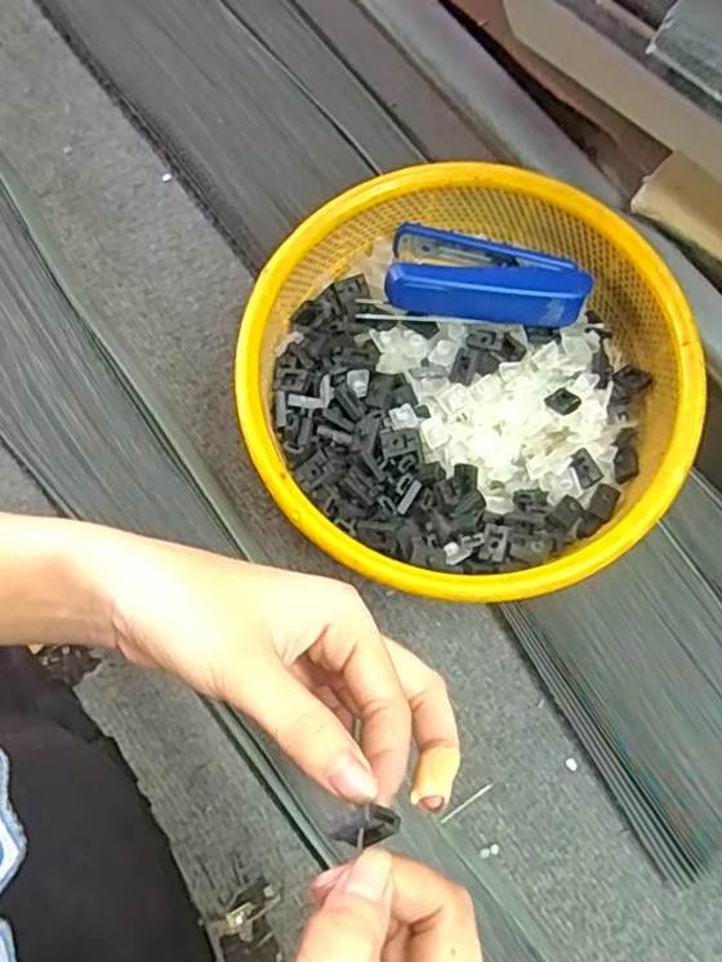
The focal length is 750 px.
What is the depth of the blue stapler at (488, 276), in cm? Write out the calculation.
Edge pixels: (390, 264), (583, 306)
Actual size ≈ 10.8 cm
Size in the image = √((583 − 390)² + (306 − 264)²) = 198 px
Depth = focal length × actual size ÷ size in the image = 750 × 10.8 ÷ 198 = 40.9 cm
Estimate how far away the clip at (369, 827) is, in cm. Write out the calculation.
Edge pixels: (333, 840), (396, 813)
Actual size ≈ 2.0 cm
Size in the image = √((396 − 333)² + (840 − 813)²) = 69 px
Depth = focal length × actual size ÷ size in the image = 750 × 2.0 ÷ 69 = 21.7 cm
